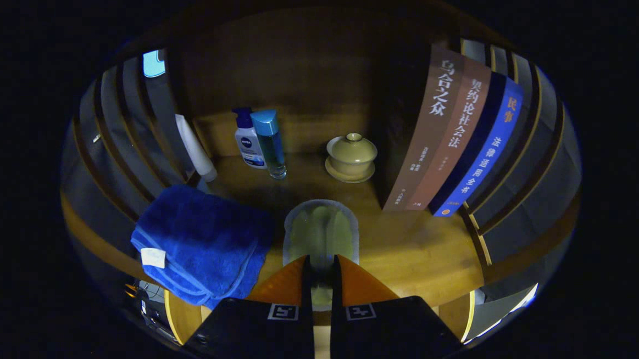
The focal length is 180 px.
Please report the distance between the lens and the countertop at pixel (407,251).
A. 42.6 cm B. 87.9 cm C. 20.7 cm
C.
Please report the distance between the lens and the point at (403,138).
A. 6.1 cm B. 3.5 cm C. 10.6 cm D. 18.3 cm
D.
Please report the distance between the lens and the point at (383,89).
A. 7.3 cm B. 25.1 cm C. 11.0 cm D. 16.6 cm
B.
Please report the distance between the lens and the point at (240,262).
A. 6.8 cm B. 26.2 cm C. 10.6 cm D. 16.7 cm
D.
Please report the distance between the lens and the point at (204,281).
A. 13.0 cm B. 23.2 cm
A.
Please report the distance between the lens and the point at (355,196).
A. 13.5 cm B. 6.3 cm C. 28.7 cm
C.
